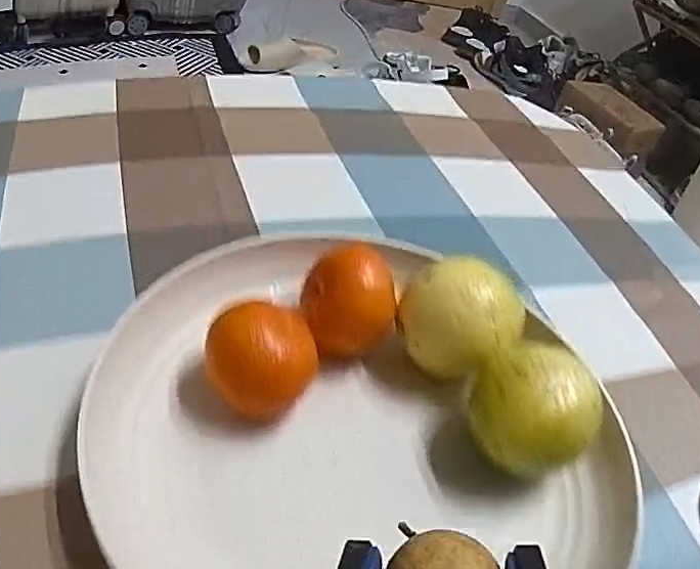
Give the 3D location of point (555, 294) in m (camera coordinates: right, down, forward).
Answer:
(0.137, 0.004, 0.410)

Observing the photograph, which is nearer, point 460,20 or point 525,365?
point 525,365

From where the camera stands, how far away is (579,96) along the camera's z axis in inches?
72.24

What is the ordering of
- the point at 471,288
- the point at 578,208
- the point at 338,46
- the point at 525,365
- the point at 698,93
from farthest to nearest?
1. the point at 338,46
2. the point at 698,93
3. the point at 578,208
4. the point at 471,288
5. the point at 525,365

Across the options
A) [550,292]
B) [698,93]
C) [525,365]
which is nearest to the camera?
[525,365]

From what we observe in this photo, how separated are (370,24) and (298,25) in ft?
1.106

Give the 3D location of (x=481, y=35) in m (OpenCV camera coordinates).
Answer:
(0.509, -1.063, 2.463)

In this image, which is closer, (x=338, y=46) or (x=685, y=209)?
(x=685, y=209)

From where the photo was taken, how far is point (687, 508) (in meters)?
0.296

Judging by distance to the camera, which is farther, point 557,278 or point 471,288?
point 557,278

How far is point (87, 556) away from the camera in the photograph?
0.217 meters

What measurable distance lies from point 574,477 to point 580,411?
4.8cm

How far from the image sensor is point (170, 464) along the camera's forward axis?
0.828ft

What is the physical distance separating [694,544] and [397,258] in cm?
22.8

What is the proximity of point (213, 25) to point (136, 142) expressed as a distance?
1.819 metres

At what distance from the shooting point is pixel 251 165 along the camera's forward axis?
0.442 meters

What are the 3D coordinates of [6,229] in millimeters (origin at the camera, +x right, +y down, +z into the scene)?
(-211, -42, 345)

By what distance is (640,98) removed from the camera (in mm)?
1896

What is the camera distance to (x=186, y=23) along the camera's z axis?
6.484 feet

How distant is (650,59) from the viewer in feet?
6.473

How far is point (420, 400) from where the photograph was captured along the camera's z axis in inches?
12.08

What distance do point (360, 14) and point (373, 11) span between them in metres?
0.108

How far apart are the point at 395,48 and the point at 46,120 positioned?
1993mm
